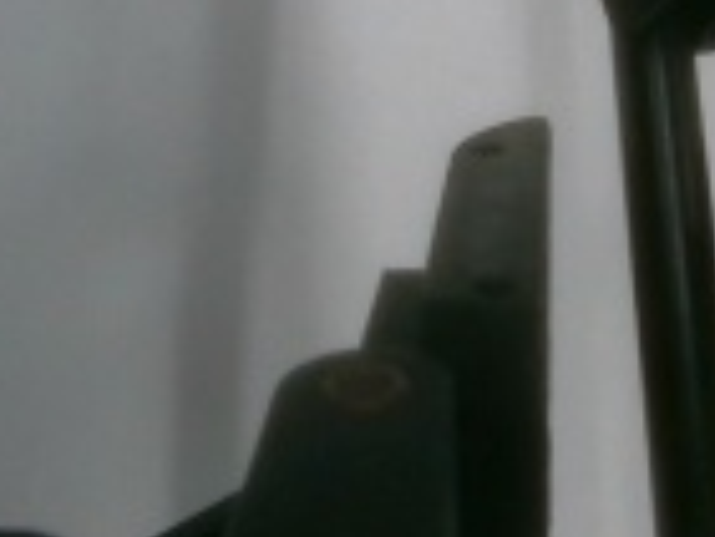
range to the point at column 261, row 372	0.136 meters.
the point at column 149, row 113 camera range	0.132 meters.
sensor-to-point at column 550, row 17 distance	0.162 meters.
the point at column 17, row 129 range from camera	0.126 meters.
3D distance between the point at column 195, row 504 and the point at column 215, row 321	0.020 meters.
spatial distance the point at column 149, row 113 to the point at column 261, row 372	0.033 meters.
